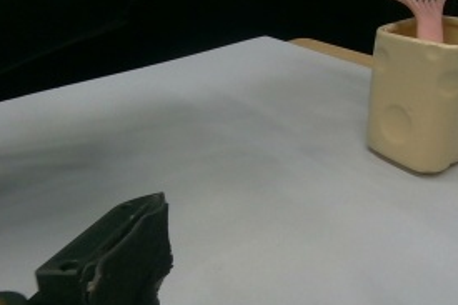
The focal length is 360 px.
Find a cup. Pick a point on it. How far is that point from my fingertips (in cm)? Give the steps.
Where the fingertips would meet: at (311, 214), depth ≈ 11.2 cm
Cup: at (437, 94), depth ≈ 26.1 cm
Forward = object depth − fingertip depth = 26.1 − 11.2 = 14.9 cm
Right of the fingertips ≈ 10.3 cm
Down from the fingertips ≈ -7.8 cm
Distance = √(forward² + right² + down²) = √(14.9² + 10.3² + (-7.8)²) = 19.7 cm
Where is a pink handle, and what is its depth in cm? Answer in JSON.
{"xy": [428, 20], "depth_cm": 29.1}
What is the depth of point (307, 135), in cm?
37.7
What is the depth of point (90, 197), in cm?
31.0
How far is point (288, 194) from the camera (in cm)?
30.0
